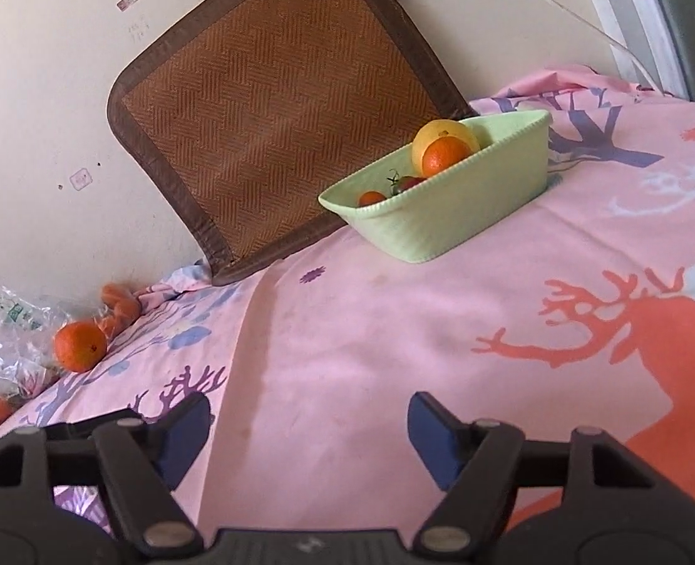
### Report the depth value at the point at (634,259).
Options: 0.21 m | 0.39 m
0.21 m

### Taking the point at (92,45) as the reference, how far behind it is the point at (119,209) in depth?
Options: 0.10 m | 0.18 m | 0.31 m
0.10 m

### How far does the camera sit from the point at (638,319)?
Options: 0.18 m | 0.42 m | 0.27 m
0.18 m

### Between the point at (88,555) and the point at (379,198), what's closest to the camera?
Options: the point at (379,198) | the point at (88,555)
the point at (88,555)

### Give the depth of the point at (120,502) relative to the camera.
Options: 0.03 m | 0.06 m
0.06 m

